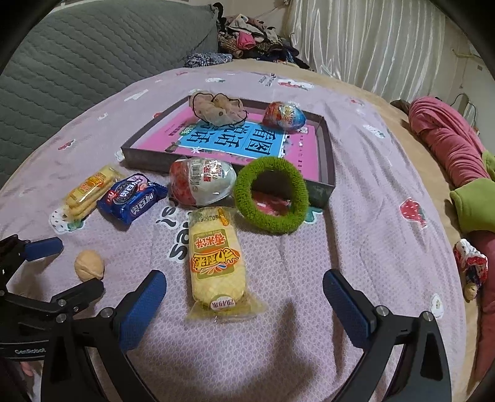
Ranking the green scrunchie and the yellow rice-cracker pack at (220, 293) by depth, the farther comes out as the green scrunchie.
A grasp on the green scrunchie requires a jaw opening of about 3 inches.
